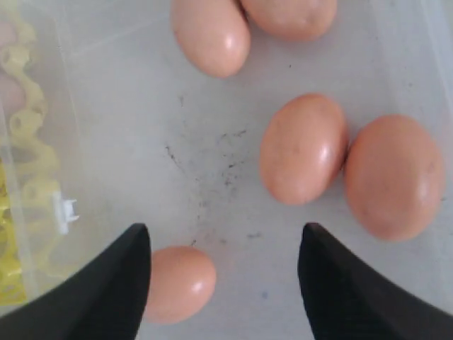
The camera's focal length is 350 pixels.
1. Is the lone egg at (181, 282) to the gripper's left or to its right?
Easy: left.
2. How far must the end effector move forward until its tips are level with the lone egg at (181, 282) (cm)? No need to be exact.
The lone egg at (181, 282): 5 cm.
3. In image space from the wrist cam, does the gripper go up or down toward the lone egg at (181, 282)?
It's down.
